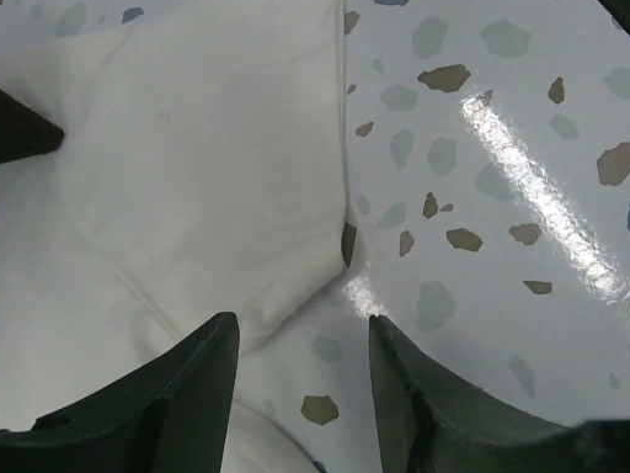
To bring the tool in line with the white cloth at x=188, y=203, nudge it left.
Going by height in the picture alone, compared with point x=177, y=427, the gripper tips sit higher.
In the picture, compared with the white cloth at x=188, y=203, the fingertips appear lower.
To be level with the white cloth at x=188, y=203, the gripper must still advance 8.7 cm.
